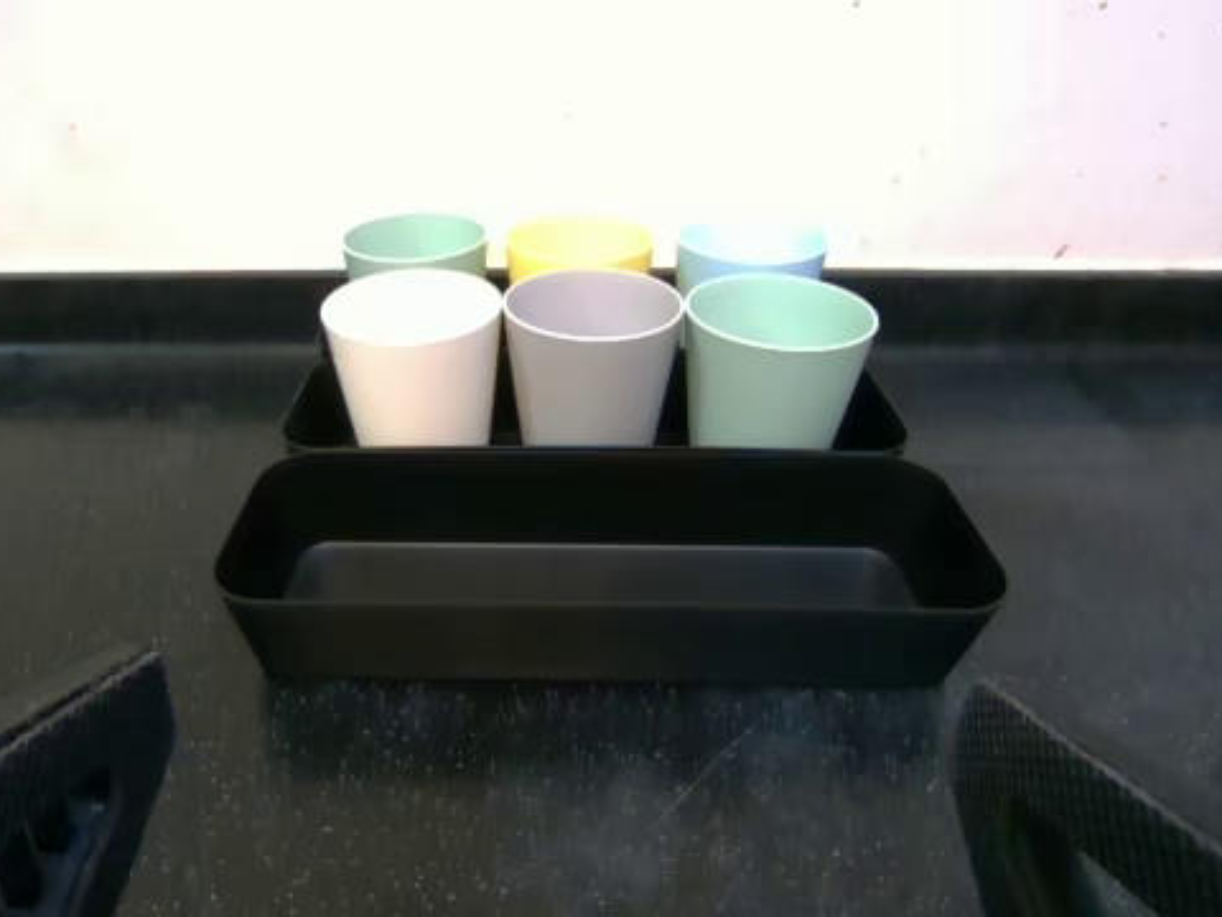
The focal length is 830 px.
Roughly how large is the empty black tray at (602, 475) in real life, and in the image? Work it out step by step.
Real size ~ 26.5 cm
Edge pixels: (217, 561), (1004, 570)
Size in pixels = sqrt((1004 - 217)**2 + (570 - 561)**2) = 787 px
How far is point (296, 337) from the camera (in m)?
0.49
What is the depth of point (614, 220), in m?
0.43
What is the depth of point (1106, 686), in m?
0.28
